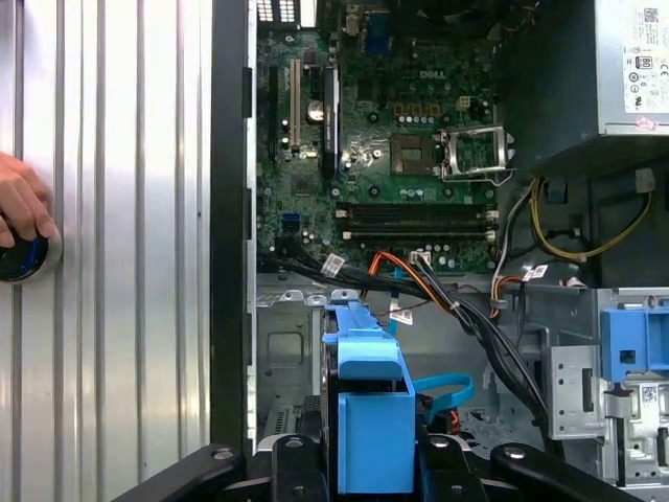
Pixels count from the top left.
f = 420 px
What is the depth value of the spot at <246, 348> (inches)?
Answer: Estimated at 9.8 inches.
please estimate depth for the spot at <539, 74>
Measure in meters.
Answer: The camera is 0.353 meters from the spot at <539, 74>.
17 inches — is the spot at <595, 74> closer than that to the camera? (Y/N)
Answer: Y
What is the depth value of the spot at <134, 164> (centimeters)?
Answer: Its depth is about 41.9 centimeters.
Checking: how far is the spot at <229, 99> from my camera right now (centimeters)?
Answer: That's 25.0 centimeters.
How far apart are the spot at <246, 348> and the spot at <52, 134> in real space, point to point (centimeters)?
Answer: Straight line: 33.6 centimeters.
